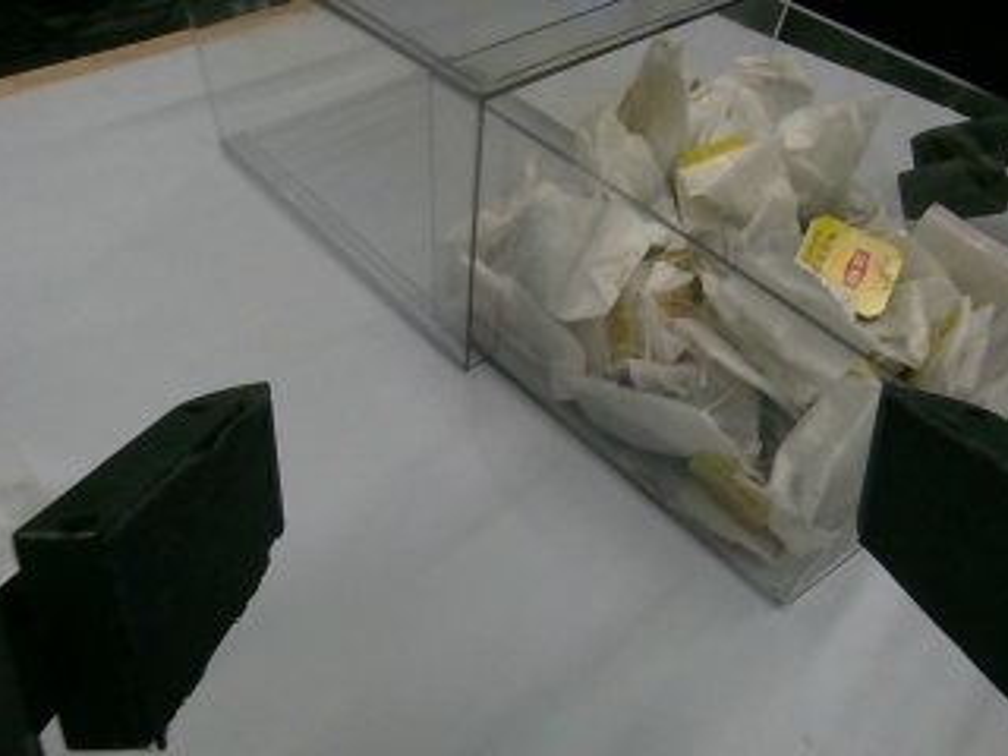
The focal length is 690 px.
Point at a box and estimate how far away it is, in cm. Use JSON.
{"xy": [590, 149], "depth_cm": 23.2}
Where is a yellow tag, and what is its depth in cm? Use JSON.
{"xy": [855, 259], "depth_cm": 22.5}
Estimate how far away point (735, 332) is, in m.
0.192
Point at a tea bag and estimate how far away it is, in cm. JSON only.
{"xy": [653, 105], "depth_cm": 24.4}
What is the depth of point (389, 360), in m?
0.262
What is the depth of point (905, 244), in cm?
23.2
